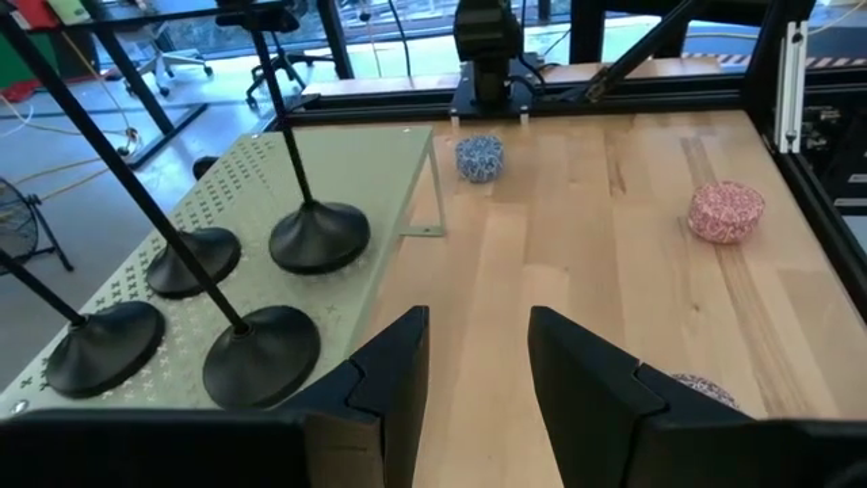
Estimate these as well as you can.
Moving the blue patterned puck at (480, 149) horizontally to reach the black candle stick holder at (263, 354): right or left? left
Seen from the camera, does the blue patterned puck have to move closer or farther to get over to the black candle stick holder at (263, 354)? closer
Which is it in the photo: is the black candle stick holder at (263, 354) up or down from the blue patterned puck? down
